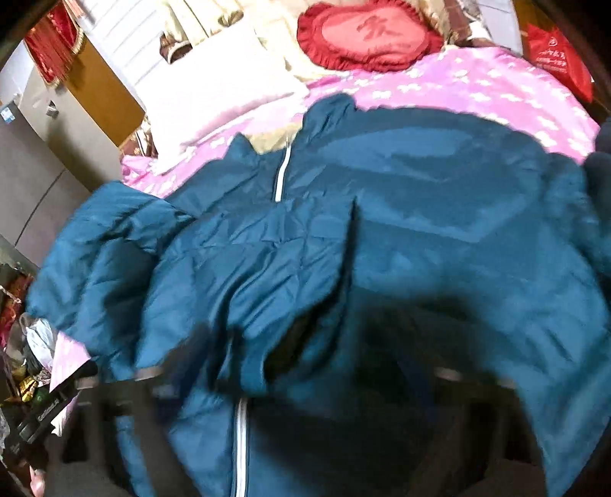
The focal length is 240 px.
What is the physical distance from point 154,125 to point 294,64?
45.6 cm

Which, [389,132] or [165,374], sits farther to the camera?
[389,132]

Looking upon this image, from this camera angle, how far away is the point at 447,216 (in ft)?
0.42

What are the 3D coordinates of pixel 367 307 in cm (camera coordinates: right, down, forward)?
(4.0, 2.5, 12.4)

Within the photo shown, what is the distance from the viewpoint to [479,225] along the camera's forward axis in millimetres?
113

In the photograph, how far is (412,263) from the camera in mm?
125

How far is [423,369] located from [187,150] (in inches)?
23.78

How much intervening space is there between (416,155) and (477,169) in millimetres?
56

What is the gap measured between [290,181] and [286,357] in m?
0.16

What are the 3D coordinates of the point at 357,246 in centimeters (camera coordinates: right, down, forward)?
(4.1, -1.0, 14.9)

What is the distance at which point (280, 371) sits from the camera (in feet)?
0.39

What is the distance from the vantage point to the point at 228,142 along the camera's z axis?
1.338ft

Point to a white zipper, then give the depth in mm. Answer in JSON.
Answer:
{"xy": [280, 179], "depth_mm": 219}

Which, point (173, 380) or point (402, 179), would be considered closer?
point (173, 380)

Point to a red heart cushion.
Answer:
(366,34)

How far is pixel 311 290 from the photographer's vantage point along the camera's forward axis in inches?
5.08

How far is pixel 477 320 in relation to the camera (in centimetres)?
8.9

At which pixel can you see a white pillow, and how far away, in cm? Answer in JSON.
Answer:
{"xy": [217, 95], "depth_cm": 43.6}

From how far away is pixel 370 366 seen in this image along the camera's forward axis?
0.348 ft

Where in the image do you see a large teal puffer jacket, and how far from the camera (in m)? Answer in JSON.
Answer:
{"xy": [420, 229], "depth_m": 0.134}

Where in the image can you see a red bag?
[557, 53]
